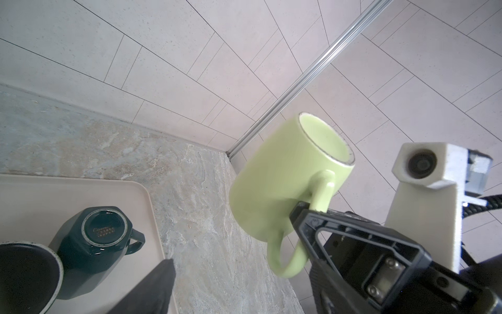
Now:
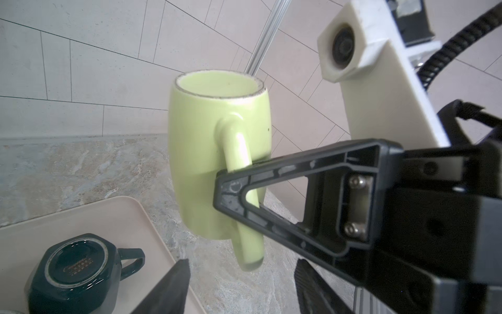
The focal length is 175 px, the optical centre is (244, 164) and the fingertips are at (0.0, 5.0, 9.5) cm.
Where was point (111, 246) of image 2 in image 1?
[130, 223]
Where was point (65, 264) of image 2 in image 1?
[96, 226]
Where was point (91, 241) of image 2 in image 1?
[118, 214]
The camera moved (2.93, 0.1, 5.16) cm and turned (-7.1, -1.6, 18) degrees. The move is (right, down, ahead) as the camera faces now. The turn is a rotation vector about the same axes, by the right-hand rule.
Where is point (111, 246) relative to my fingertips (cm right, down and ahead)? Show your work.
Match in image 1: (130, 223)
Lens distortion: small
With the camera's turn undone = (130, 223) rotated by (7.1, 1.6, -18) degrees = (160, 229)
Parallax in x = 160 − 111 = 49 px
Pixels from centre = 160 − 244 = -84 px
Depth = (focal length × move right − pixels from centre × move ahead) ÷ parallax = (175 × 2.93 − (-84) × 5.16) ÷ 49 = (512.75 − (-433.44)) ÷ 49 = 946.19 ÷ 49 = 19.3 cm
Right of the camera ≈ -14.6 cm
Down from the camera ≈ 8.4 cm
Offset = (right, down, depth) − fingertips = (-14.6, 8.4, 19.3) − (0.0, 5.0, 9.5) = (-14.6, 3.4, 9.8) cm
Is that point where the fingertips would close? no
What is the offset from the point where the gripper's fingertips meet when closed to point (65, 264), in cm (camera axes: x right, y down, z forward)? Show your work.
Match in image 1: (96, 226)
Lens distortion: small
With the camera's turn undone = (96, 226) rotated by (7.1, 1.6, -18) degrees = (132, 240)
Parallax in x = 132 − 65 = 67 px
Pixels from centre = 132 − 244 = -112 px
Depth = (focal length × move right − pixels from centre × move ahead) ÷ parallax = (175 × 2.93 − (-112) × 5.16) ÷ 67 = (512.75 − (-577.92)) ÷ 67 = 1090.67 ÷ 67 = 16.3 cm
Right of the camera ≈ -16.6 cm
Down from the camera ≈ 8.7 cm
Offset = (right, down, depth) − fingertips = (-16.6, 8.7, 16.3) − (0.0, 5.0, 9.5) = (-16.6, 3.7, 6.8) cm
Is that point where the fingertips would close? no
